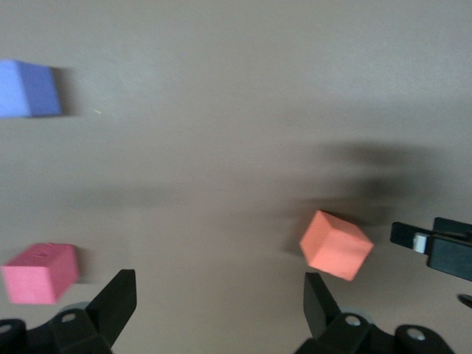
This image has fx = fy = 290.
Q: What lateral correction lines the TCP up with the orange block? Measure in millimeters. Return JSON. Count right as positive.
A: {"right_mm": 134}
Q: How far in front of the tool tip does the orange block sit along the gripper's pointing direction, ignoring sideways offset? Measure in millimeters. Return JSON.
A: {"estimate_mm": 192}
